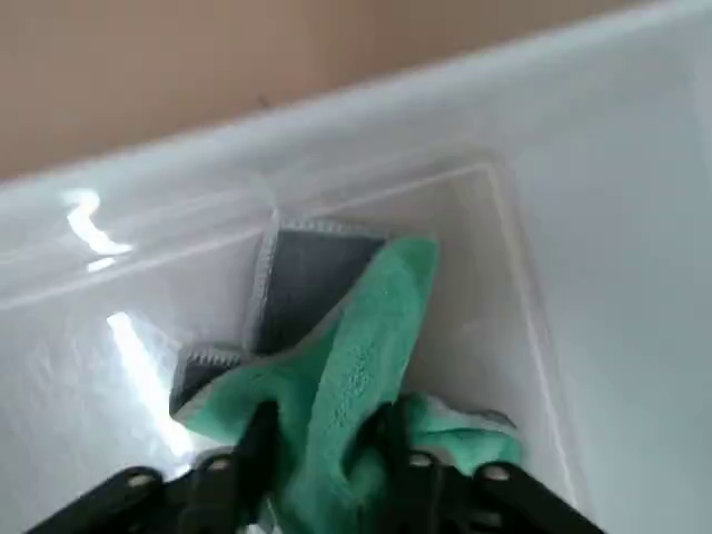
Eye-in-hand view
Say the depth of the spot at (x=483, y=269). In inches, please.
It's 7.1 inches away.
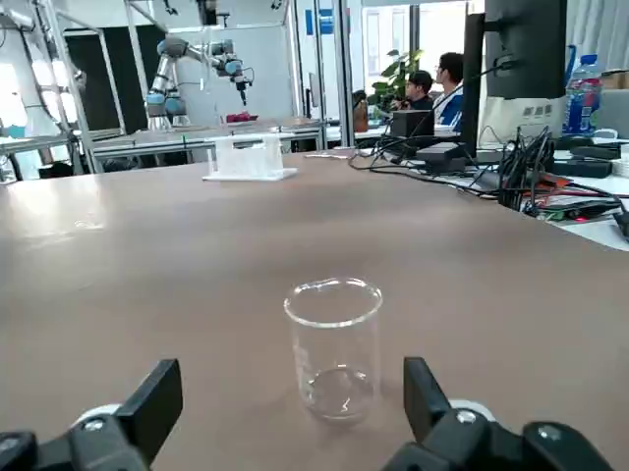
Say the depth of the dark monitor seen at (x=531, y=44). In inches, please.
It's 28.3 inches away.
